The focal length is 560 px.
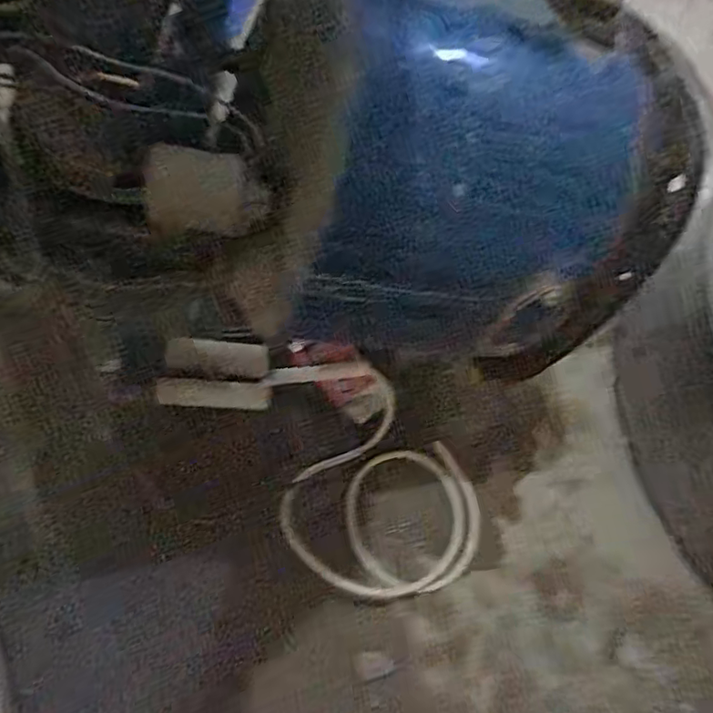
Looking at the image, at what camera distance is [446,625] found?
0.669 m

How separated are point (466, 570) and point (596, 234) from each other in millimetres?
436

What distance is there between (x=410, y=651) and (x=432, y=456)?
0.233 m

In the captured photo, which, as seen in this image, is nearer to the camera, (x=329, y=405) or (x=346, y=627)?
(x=346, y=627)

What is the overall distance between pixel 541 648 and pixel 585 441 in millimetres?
270

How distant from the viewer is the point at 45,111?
423mm

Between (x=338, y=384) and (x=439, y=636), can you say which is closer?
(x=439, y=636)

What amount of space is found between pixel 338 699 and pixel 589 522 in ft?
1.247

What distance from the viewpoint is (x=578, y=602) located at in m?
0.690

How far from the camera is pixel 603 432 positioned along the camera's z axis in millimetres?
777

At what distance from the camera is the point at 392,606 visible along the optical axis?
669mm

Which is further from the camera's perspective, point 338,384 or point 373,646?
point 338,384

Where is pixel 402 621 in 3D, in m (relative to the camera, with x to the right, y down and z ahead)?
(0.054, 0.316, 0.665)

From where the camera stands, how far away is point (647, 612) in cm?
68.6

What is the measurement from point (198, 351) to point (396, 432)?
0.890 feet

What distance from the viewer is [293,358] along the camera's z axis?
2.463 ft

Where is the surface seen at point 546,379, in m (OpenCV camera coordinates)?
(0.264, 0.033, 0.794)

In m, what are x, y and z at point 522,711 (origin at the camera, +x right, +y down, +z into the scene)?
(0.187, 0.402, 0.632)

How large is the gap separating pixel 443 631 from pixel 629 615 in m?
0.228

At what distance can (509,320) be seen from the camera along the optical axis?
48.6cm

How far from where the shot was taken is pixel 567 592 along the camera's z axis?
0.694 m
